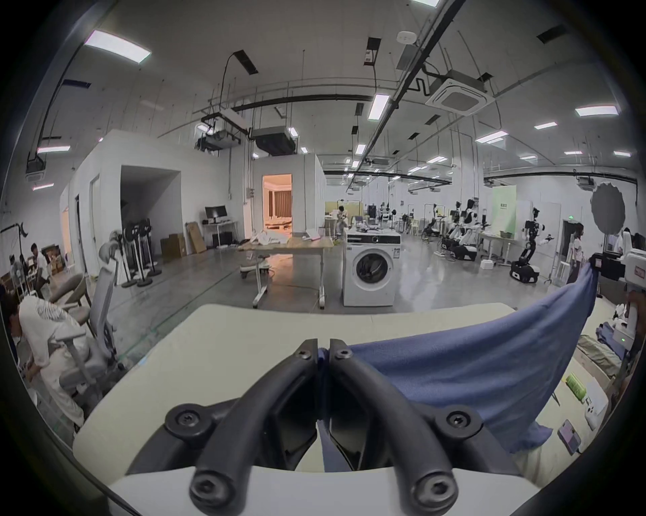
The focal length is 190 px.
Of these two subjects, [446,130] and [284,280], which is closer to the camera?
[284,280]

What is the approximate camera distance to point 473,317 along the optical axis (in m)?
0.82

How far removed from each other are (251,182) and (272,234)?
17.678 ft

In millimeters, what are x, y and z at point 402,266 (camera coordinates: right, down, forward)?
(1609, 175, 3658)

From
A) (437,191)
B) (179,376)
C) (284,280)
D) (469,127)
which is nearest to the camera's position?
(179,376)

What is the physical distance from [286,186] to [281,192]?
301mm

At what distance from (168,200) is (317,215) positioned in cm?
503.9

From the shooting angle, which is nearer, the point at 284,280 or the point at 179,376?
the point at 179,376

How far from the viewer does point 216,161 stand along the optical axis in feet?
17.36

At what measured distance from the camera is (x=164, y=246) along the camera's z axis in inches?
163.17

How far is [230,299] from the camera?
2.22m

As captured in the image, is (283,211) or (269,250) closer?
(269,250)

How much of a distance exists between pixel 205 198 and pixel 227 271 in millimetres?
3294

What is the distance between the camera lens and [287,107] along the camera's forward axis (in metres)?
5.55

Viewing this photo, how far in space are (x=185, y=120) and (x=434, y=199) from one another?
10851 millimetres

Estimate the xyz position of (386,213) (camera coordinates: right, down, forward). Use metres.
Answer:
(2.558, -1.806, 7.328)

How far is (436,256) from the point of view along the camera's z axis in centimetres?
449.3

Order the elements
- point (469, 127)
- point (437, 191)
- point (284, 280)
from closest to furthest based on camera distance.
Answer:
point (284, 280) → point (469, 127) → point (437, 191)

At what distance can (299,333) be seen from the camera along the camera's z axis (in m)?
0.81

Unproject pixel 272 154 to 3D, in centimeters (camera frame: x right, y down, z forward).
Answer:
(-183.2, -371.6, 598.2)

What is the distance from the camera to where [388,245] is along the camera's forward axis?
1916mm

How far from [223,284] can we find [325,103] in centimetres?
693.1

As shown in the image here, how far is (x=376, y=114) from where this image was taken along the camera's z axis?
3538 millimetres
